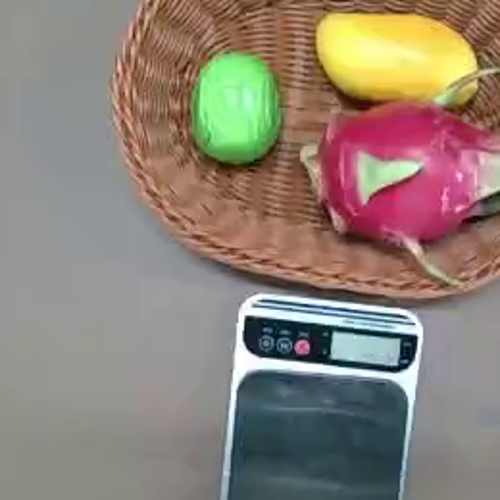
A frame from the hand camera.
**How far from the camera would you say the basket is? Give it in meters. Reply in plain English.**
Its depth is about 0.549 meters.

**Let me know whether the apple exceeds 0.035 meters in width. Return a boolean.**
True

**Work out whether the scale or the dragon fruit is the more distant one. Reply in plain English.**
Looks like the scale.

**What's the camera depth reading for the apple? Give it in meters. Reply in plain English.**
0.519 meters or so.

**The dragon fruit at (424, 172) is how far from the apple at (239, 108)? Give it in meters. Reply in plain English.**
Close to 0.140 meters.

